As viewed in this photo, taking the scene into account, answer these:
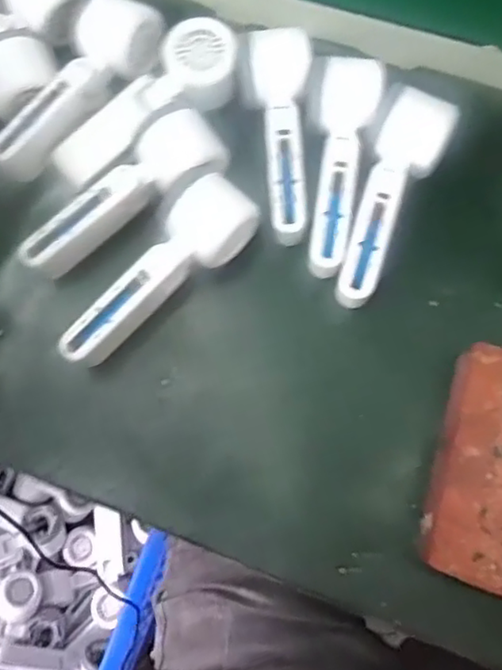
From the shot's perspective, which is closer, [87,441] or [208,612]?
[87,441]

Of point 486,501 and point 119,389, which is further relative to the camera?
point 119,389

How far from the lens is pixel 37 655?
33.75 inches

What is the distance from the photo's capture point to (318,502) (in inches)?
16.80

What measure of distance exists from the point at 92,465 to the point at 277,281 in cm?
18.6

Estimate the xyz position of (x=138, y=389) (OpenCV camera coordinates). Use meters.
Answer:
(-0.082, 0.037, 0.440)

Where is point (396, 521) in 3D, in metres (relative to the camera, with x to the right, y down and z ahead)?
(0.095, 0.121, 0.422)

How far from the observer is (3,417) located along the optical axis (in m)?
0.44

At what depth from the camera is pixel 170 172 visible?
1.442 feet

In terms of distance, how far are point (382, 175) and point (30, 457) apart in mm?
319

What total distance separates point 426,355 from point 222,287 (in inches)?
6.16

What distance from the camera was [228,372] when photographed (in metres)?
0.45

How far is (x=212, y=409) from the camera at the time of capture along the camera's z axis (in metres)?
0.44

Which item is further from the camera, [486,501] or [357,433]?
[357,433]

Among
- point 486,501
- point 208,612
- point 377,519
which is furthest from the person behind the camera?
point 208,612

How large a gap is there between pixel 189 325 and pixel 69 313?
0.09 m

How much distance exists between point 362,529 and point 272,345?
0.451ft

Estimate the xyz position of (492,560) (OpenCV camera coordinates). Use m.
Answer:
(0.141, 0.130, 0.376)

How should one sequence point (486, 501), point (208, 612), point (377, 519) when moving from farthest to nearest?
point (208, 612)
point (377, 519)
point (486, 501)

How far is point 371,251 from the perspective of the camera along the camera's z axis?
41.9cm

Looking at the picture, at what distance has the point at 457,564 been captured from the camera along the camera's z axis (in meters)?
0.38

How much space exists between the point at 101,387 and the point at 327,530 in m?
0.18

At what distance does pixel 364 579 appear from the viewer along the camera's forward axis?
0.41m
